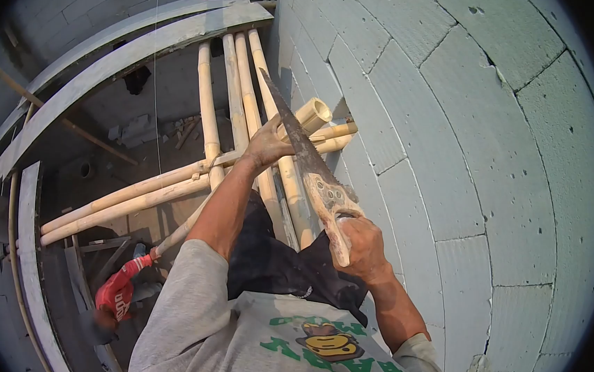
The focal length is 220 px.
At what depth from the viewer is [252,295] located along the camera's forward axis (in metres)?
0.410

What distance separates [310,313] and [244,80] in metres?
0.951

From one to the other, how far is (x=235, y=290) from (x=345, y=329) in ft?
0.818

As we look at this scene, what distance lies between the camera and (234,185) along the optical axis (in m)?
0.371

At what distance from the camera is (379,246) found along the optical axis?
1.049ft

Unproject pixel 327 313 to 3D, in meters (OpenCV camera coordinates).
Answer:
(0.069, 0.273, 0.404)

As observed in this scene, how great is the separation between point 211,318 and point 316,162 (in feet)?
0.971

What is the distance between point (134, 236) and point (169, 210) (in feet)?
1.868

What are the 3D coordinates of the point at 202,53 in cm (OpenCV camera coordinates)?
(-47.7, -69.1, 88.3)

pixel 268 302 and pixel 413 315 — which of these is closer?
pixel 413 315

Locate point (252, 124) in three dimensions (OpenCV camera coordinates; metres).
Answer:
(-0.186, -0.260, 0.867)

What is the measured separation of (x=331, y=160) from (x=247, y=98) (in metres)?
0.517

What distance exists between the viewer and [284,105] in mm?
390

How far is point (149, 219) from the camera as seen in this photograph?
2091mm

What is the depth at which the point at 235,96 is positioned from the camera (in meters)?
0.857

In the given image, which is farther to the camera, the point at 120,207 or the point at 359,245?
the point at 120,207

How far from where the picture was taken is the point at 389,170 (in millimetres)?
696

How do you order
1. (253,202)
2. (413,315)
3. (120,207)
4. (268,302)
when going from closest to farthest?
1. (413,315)
2. (268,302)
3. (253,202)
4. (120,207)

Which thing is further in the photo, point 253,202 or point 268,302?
point 253,202

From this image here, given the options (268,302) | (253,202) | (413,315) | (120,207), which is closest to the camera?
(413,315)

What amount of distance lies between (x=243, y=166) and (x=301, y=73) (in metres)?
1.004

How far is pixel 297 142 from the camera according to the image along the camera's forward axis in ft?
1.227

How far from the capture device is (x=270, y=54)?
158.8 centimetres
